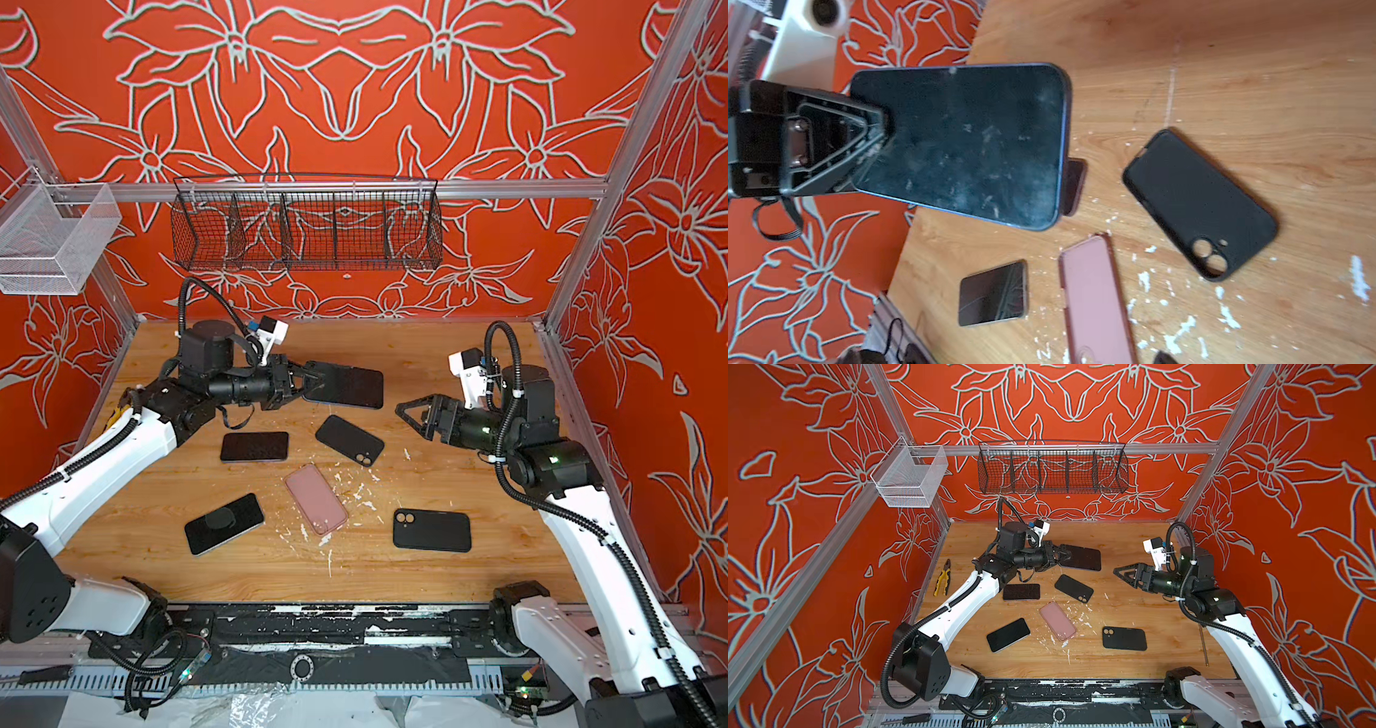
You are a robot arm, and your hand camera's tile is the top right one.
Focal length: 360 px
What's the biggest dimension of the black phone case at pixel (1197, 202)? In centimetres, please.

15.0

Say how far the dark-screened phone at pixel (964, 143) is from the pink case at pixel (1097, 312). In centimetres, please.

29.1

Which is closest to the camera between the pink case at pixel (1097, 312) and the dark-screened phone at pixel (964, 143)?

dark-screened phone

